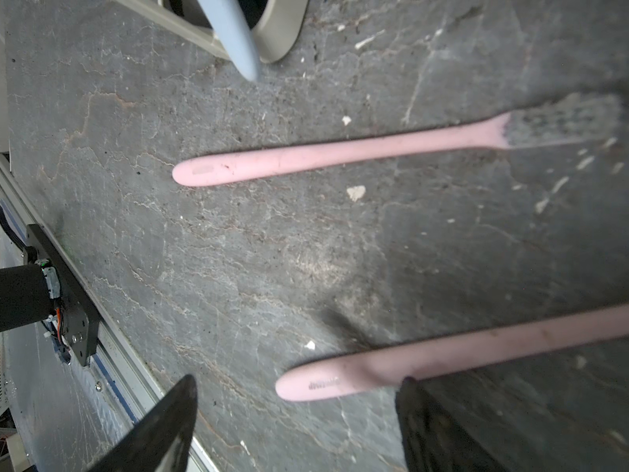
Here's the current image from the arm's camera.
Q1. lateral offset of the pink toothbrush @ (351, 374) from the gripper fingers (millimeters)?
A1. right: 21 millimeters

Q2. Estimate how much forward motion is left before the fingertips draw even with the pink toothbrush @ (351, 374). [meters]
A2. roughly 0.016 meters

